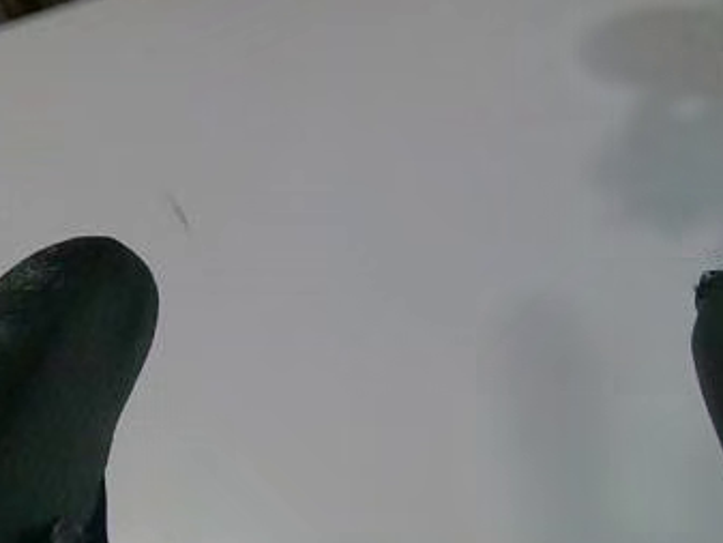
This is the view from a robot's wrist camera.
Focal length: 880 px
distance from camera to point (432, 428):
25.1 cm.
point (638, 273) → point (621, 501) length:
8.9 cm.
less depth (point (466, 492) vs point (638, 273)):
Point (466, 492).
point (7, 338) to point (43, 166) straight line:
35.4 cm.
